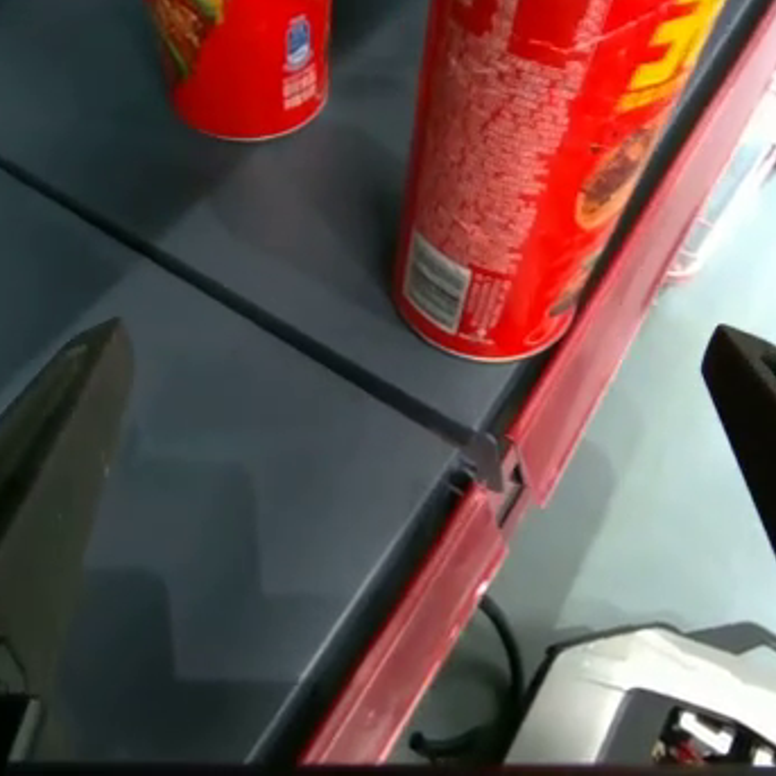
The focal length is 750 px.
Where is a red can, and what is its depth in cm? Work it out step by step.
Position in the image: (240, 10)
Edges: (161, 50), (326, 50)
Span in the image = 326 − 161 = 165 px
Actual span ≈ 6.1 cm
Distance from the camera = focal length × actual span ÷ span in the image = 750 × 6.1 ÷ 165 = 27.7 cm
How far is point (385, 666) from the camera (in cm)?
21.5
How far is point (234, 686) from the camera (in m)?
0.203
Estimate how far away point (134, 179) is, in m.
0.292
